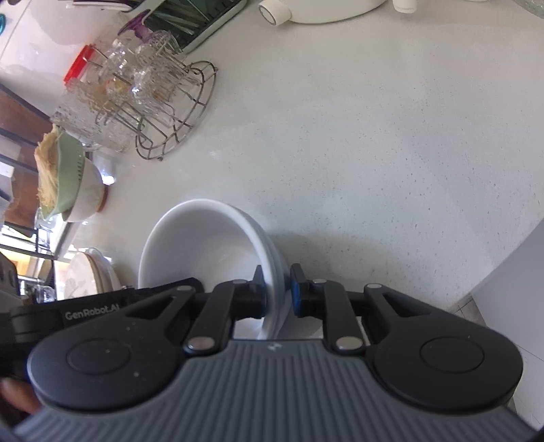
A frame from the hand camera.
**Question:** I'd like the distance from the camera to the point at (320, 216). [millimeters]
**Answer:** about 186 mm

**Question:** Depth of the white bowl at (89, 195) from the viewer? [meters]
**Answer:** about 0.325 m

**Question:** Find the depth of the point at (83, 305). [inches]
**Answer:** about 4.0 in

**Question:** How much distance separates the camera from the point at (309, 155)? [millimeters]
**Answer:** about 204 mm

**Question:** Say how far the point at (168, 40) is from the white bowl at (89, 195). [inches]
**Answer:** about 10.6 in

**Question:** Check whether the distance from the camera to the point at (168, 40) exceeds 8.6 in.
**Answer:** yes

